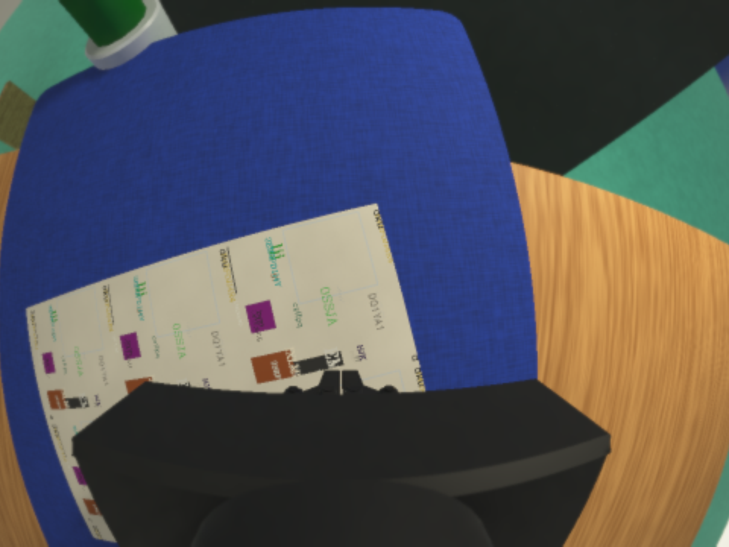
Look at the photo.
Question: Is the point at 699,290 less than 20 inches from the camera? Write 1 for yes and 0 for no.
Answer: 1

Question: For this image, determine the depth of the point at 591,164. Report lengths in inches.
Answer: about 50.4 inches

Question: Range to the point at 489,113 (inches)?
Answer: about 8.2 inches

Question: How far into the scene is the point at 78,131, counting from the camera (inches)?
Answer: about 7.3 inches

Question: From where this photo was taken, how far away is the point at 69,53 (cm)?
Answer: about 119.2 centimeters

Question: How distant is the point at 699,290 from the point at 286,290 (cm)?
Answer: about 39.7 centimeters

